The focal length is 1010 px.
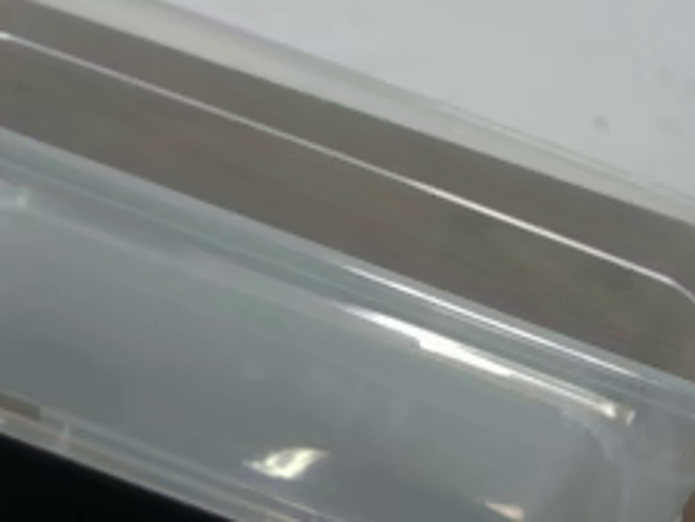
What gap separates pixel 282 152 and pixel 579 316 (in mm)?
137

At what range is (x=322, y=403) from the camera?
0.315 m

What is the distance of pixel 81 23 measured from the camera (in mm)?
407

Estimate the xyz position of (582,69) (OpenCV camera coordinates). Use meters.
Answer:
(0.137, -0.111, 0.577)

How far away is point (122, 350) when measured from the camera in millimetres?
330

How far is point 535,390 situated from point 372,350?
1.97 inches

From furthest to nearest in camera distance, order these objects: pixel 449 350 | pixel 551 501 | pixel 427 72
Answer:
1. pixel 427 72
2. pixel 551 501
3. pixel 449 350

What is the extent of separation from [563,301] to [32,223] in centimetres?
20.2

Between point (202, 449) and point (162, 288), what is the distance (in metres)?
0.058

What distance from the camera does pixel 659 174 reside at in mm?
595

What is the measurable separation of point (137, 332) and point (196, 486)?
54 mm

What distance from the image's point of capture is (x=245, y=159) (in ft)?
1.366

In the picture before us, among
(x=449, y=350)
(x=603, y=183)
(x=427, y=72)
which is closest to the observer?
(x=449, y=350)

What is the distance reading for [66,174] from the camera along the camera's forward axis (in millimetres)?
292

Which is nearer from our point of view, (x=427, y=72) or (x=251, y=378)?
(x=251, y=378)

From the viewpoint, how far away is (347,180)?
409mm

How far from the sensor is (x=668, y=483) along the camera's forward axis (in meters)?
0.290

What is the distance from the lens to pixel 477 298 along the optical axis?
41.2 cm

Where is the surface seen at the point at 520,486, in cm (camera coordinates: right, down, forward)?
(5.5, 7.1, 31.2)

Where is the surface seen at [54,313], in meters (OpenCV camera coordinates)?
(-0.094, 0.017, 0.333)

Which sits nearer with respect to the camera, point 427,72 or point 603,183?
point 603,183

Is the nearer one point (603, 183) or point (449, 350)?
point (449, 350)

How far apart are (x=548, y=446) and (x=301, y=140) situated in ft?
0.551
